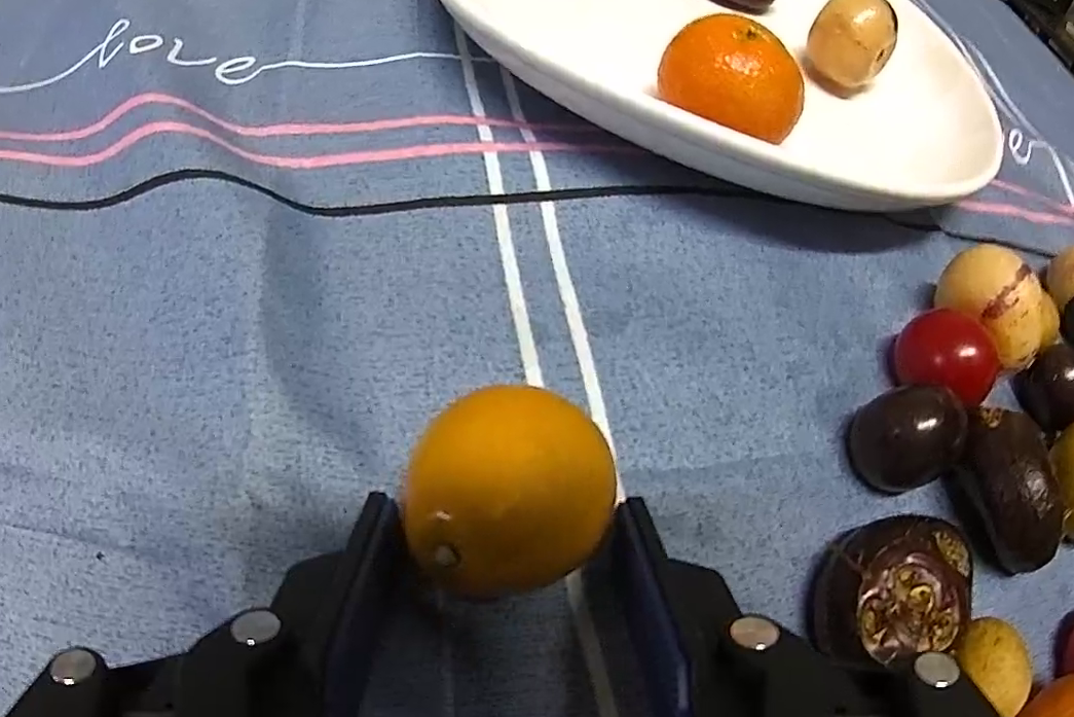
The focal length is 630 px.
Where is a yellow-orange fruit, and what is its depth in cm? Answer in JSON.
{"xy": [511, 491], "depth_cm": 9.5}
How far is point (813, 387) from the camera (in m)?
0.155
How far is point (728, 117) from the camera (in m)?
0.161
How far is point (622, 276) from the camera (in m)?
0.166
